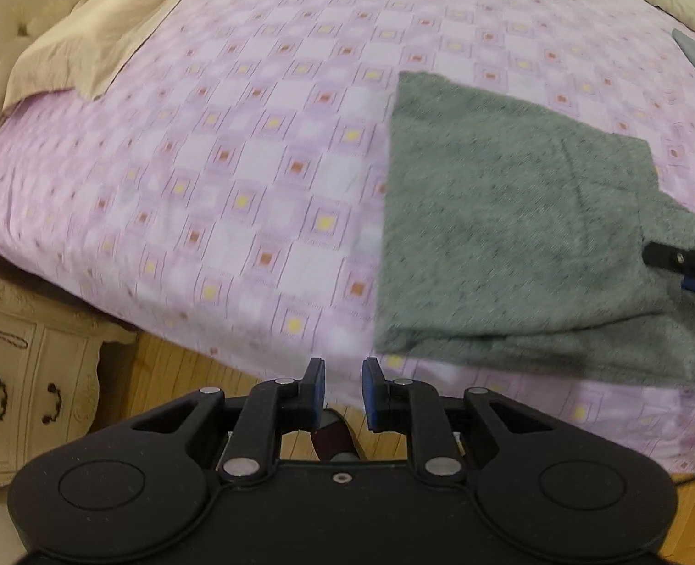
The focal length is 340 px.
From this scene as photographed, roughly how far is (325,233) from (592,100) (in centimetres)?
29.8

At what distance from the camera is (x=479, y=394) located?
0.316 feet

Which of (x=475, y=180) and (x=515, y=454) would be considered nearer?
(x=515, y=454)

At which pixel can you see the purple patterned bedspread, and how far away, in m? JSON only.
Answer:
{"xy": [248, 170], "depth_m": 0.269}

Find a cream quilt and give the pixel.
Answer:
(79, 50)

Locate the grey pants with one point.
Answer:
(515, 243)

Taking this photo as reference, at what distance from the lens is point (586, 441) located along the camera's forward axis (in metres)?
0.060

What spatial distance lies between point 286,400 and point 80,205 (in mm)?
382

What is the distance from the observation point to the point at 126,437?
6.2 cm

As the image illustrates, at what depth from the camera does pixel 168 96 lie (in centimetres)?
33.1

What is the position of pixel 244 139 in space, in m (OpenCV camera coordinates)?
(-0.091, -0.128, 0.280)

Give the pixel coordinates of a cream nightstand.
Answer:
(33, 367)

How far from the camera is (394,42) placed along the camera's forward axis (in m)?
0.291

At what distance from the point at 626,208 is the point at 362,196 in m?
0.212

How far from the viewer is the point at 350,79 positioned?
28.1 centimetres

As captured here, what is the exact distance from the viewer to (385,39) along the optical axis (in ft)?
0.968

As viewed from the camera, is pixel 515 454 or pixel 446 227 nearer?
pixel 515 454

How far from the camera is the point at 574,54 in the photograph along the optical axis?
261 mm

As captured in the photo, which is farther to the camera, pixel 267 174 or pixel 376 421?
pixel 267 174

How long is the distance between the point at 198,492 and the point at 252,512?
11 mm

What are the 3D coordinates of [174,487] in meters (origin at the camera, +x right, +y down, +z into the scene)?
(-0.033, 0.038, 0.050)
